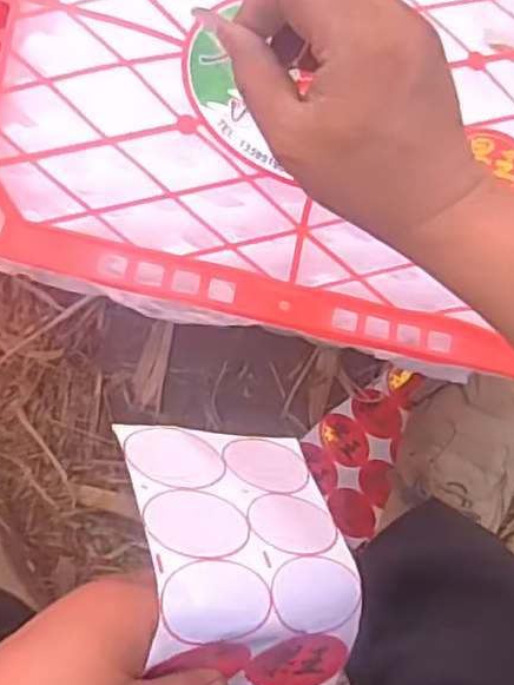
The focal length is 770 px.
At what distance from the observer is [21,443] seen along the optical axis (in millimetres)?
692

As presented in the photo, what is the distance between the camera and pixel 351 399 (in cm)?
70.0

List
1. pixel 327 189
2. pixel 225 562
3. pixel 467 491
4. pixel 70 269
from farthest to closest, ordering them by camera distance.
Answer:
1. pixel 467 491
2. pixel 70 269
3. pixel 225 562
4. pixel 327 189

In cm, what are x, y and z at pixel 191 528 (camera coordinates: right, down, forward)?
(-3.0, 8.8, 36.9)

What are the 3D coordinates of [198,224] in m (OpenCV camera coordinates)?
(-0.035, -0.072, 0.468)

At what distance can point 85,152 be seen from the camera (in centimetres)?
45.3

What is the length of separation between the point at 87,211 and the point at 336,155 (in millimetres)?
187

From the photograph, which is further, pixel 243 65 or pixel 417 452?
pixel 417 452

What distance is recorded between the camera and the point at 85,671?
315mm

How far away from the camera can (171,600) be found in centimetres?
34.1

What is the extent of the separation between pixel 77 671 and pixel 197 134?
0.964ft

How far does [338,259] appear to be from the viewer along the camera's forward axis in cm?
47.7

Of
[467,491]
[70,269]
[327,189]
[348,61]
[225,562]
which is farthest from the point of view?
[467,491]

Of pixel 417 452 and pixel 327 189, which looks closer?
pixel 327 189

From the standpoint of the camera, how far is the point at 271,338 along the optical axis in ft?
2.25

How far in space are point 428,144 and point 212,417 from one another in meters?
0.42

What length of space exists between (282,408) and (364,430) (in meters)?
0.08

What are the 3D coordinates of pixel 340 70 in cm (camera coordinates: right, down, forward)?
(3.3, -10.8, 30.0)

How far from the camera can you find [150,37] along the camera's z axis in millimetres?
446

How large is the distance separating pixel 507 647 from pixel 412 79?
23.7cm

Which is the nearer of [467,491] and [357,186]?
[357,186]

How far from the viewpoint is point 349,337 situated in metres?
0.49

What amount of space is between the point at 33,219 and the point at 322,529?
24.0cm
